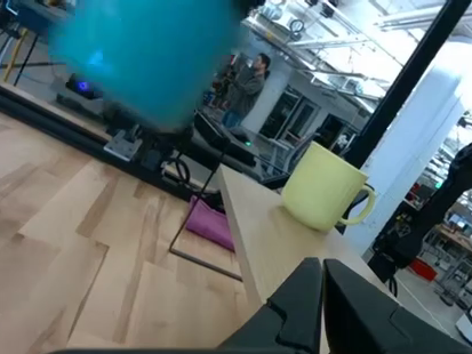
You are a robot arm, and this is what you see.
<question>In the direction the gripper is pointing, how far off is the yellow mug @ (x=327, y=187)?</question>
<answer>329 mm</answer>
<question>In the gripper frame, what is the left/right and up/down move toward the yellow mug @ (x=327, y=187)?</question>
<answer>Right: 35 mm, down: 72 mm</answer>
